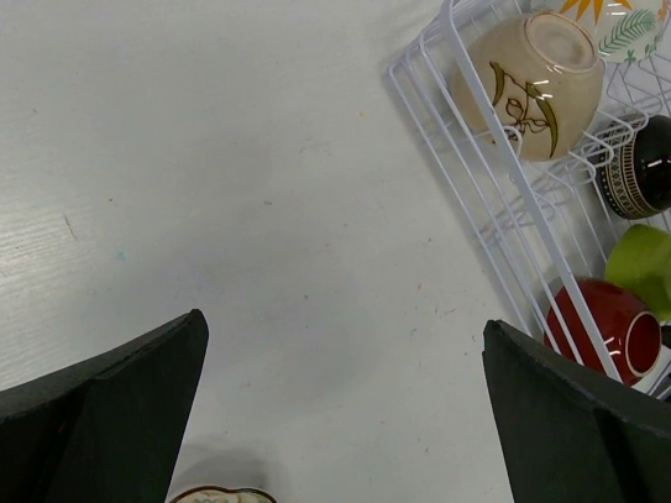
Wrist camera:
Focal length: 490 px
Query: Along the viewing direction, how far away is the leaf drawing at <634, 25>?
(A) 15.3 in
(B) 7.3 in
(C) 10.5 in
Result: A
Query: side-to-side offset of the yellow-green bowl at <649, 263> from fingertips
(A) left by 11.4 in
(B) right by 11.4 in
Result: B
Query: remaining fingertip advance to the dish rack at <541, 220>?
(A) 6.0 in
(B) 10.6 in
Result: A
Query: how far sideways is the dish rack from the tool tip
(A) left by 4.9 in
(B) right by 4.9 in
Result: B
Query: How much do the fingers need to go left or right to get in line with the leaf drawing at <634, 25>?
(A) left by 8.8 in
(B) right by 8.8 in
Result: B
Query: Find the depth of the yellow-green bowl.
(A) 8.4 in
(B) 19.0 in
(C) 12.7 in
Result: B
